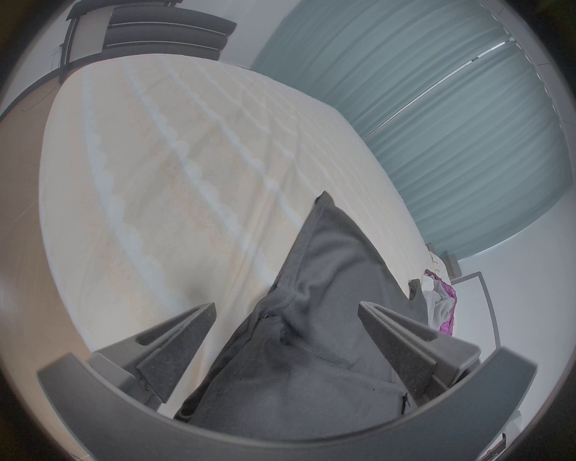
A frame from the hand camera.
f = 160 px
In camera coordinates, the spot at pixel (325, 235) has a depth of 21 centimeters.
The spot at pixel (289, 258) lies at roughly 16 centimeters from the camera.
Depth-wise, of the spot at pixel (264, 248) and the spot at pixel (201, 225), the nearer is the spot at pixel (201, 225).
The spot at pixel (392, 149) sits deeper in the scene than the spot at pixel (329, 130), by 68 centimeters.
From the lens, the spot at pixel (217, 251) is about 12 centimeters away.
